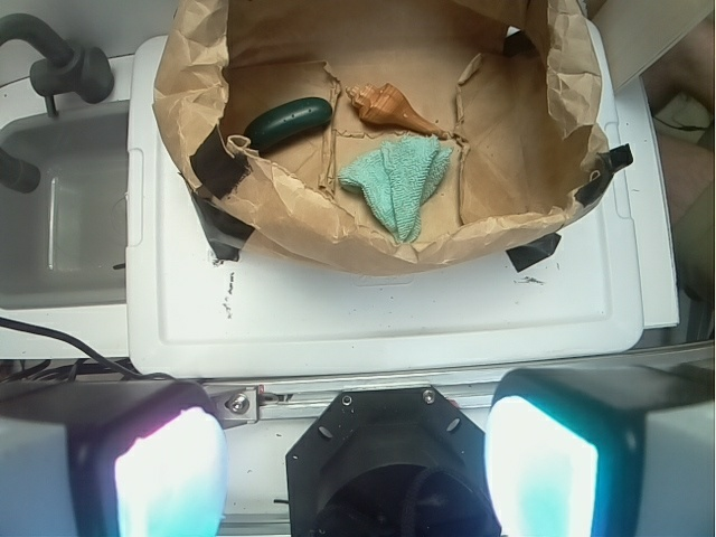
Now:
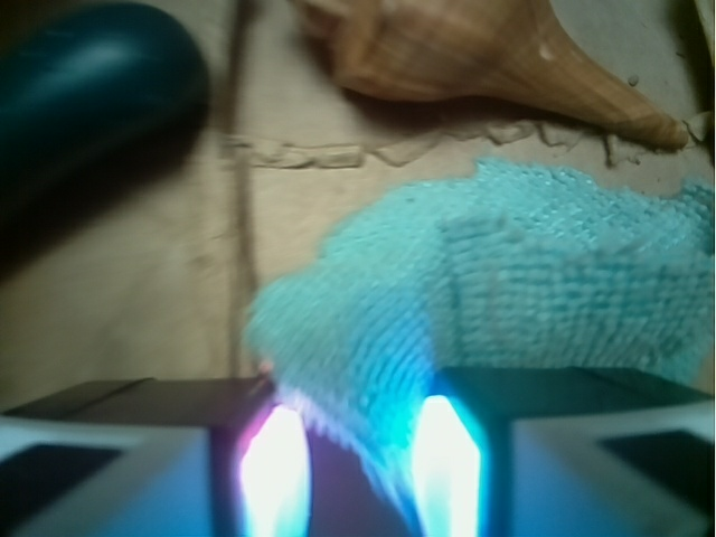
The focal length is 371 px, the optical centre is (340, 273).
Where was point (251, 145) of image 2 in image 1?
[336, 130]
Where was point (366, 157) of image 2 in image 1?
[364, 135]
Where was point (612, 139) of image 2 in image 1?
[427, 136]
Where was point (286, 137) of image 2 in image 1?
[345, 128]
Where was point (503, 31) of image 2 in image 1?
[394, 111]
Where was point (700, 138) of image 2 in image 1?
[452, 136]
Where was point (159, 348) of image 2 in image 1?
[311, 175]
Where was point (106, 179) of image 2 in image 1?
[300, 134]
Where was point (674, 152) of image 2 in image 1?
[445, 140]
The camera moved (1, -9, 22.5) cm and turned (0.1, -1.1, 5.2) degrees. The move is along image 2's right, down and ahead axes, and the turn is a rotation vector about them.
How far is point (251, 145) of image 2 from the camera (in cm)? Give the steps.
In image 1: (336, 130)
Lens distortion: small
Corrected for the turn = (336, 130) rotated by (-0.1, 1.1, -5.2) degrees = (330, 131)
Parallax in x = 330 − 251 = 79 px
Pixels from centre = 330 − 340 = -10 px
Depth = (focal length × move right − pixels from centre × move ahead) ÷ parallax = (371 × 1 − (-10) × 22.5) ÷ 79 = (371 − (-225)) ÷ 79 = 596 ÷ 79 = 7.5 cm
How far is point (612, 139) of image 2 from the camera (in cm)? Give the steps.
In image 1: (427, 136)
Lens distortion: too large to triangulate
Depth by eye ≈ 7.1 cm
